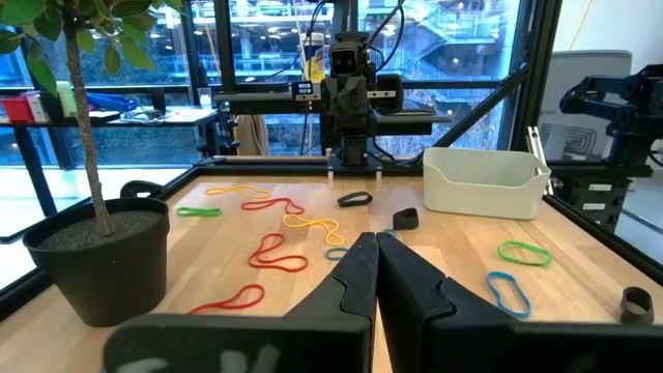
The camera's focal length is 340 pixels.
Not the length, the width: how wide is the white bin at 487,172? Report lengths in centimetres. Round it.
18 cm.
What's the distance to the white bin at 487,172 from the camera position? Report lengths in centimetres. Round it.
65 cm.
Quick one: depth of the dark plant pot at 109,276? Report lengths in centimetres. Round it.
30 cm.
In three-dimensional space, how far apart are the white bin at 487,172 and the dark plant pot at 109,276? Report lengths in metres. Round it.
0.62 m.
